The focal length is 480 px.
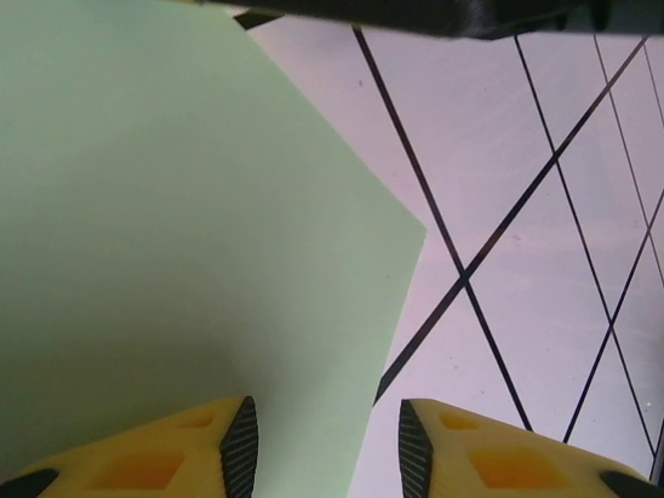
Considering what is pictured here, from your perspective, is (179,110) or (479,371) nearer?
(179,110)

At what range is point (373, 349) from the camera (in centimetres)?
13.4

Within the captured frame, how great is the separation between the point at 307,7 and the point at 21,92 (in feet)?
0.185

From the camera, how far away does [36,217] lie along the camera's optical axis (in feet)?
0.264

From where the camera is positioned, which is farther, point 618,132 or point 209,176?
point 618,132

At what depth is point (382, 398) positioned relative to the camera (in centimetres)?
13.5

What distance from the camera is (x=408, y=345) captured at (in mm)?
144

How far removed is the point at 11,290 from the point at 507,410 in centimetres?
16.4

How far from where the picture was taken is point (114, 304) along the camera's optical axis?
88 millimetres

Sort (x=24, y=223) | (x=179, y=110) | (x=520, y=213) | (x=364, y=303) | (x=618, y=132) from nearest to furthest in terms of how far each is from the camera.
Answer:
(x=24, y=223)
(x=179, y=110)
(x=364, y=303)
(x=520, y=213)
(x=618, y=132)

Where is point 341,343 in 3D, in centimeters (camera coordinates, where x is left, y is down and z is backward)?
(-0.2, 2.5, -12.6)

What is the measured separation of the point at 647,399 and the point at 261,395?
0.280 meters

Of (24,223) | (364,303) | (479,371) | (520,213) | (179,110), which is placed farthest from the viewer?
(520,213)

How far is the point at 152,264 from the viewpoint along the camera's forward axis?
9.3cm

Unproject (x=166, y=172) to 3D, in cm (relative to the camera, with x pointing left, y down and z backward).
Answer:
(3.4, -1.6, -9.7)

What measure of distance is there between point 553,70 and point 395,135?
133mm

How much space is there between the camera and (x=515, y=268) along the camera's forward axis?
0.629 ft

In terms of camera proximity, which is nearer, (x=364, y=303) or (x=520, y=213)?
(x=364, y=303)

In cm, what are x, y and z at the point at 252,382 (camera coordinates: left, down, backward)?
(1.8, 3.0, -10.7)

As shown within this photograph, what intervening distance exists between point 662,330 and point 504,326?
0.210 metres

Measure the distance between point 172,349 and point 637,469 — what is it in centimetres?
28.7

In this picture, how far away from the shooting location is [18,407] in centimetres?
7.7

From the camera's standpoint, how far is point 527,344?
0.194 meters
